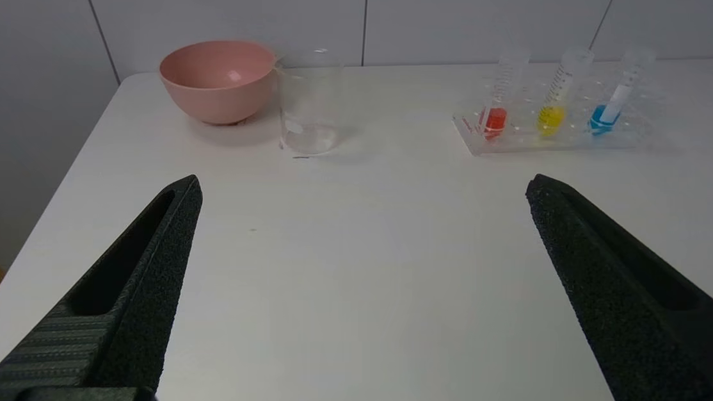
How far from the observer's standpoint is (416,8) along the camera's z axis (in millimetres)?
642

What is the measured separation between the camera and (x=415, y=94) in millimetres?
605

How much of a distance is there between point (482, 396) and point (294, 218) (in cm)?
23.3

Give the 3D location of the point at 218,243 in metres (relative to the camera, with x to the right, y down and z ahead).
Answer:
(-0.136, 0.042, 0.399)

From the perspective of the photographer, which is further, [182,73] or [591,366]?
[182,73]

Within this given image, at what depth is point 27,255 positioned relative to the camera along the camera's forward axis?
376 mm

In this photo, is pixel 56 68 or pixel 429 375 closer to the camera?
pixel 429 375

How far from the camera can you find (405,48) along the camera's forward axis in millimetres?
685

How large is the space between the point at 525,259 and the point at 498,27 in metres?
0.441

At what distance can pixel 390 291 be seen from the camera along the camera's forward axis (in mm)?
368

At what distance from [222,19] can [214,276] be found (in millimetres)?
426

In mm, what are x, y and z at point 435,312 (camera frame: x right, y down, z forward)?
(67, 95, 355)

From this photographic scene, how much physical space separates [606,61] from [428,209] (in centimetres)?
53.4

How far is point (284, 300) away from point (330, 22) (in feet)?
1.511

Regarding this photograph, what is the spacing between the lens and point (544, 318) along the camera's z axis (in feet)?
1.165

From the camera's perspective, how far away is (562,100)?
1.631 feet

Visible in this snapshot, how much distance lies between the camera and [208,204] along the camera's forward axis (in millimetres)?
435

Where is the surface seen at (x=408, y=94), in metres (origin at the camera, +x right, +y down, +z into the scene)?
(0.074, -0.154, 0.605)

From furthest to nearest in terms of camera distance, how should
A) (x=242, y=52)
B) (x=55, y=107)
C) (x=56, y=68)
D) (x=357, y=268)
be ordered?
1. (x=55, y=107)
2. (x=56, y=68)
3. (x=242, y=52)
4. (x=357, y=268)

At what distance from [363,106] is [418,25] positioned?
0.189 m

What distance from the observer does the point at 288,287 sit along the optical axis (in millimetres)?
366

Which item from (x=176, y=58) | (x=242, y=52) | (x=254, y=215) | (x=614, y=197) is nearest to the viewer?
(x=254, y=215)

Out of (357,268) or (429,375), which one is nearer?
(429,375)
